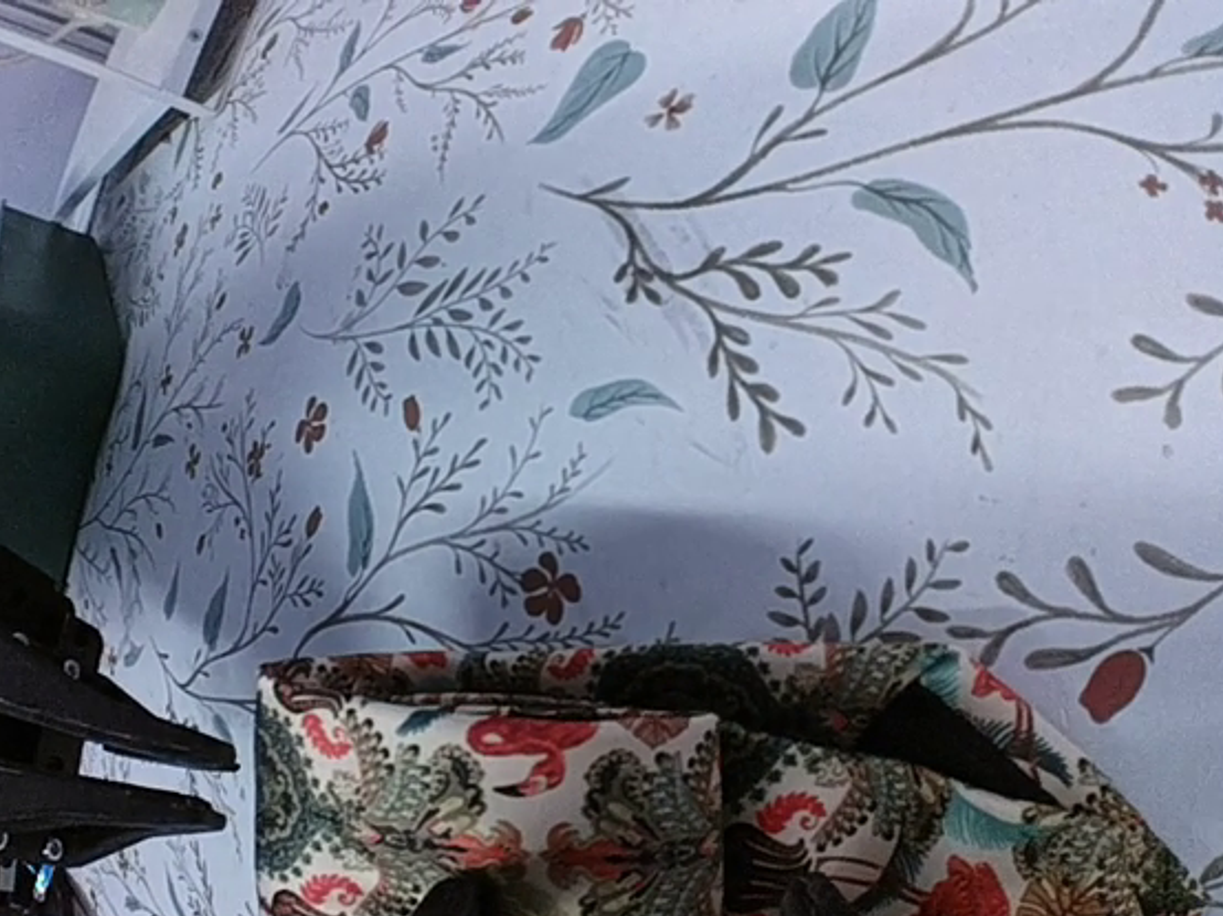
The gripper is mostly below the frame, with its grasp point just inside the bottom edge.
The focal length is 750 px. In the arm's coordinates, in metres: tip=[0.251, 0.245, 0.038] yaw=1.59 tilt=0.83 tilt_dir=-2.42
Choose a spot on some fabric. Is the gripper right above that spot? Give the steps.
Fabric: at (601, 778)
Spot straight below the gripper: (631, 909)
Gap right in the image: about 0.003 m
Gap up in the image: about 0.021 m
Image right, in the arm's axes = (cos(yaw), sin(yaw)) = (cos(1.59), sin(1.59)) = (-0.019, 1.000)
Image up, in the arm's axes = (-sin(yaw), cos(yaw)) = (-1.000, -0.019)
Move = gap right * image right + gap up * image up = 0.003 * (-0.019, 1.000) + 0.021 * (-1.000, -0.019) = (-0.021, 0.003) m
New position = tip + move = (0.251, 0.245) + (-0.021, 0.003) = (0.230, 0.248) m
Length of the move = sqrt((-0.021)^2 + 0.003^2) = 0.021 m
Lined up (within 0.02 m)? 0.021 >= 0.02, so no
